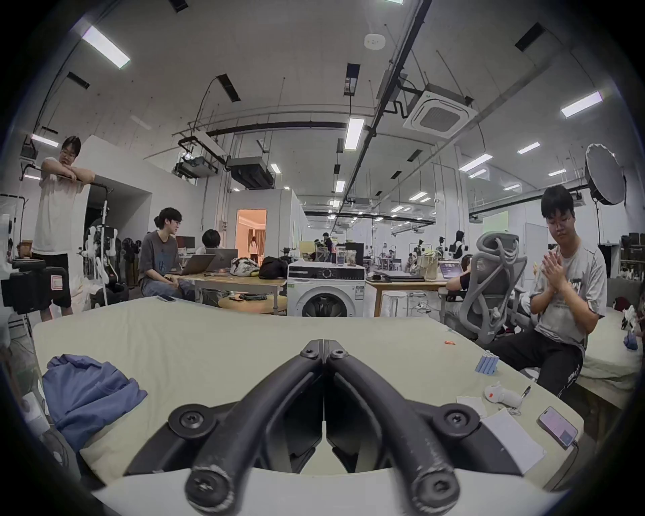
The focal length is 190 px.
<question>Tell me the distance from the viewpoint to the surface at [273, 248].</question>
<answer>247.0 in</answer>
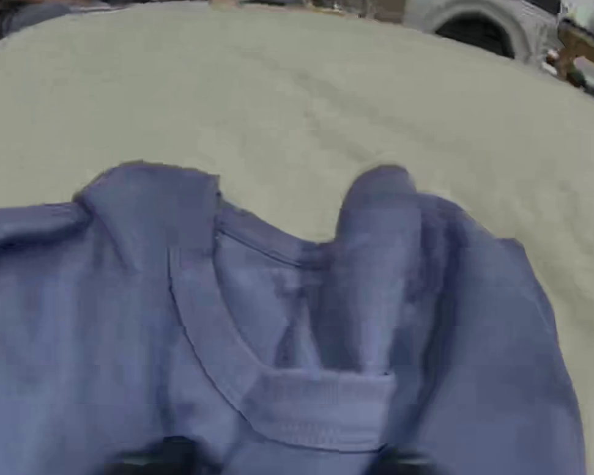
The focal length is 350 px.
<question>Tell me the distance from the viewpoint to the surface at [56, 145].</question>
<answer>7.8 in</answer>
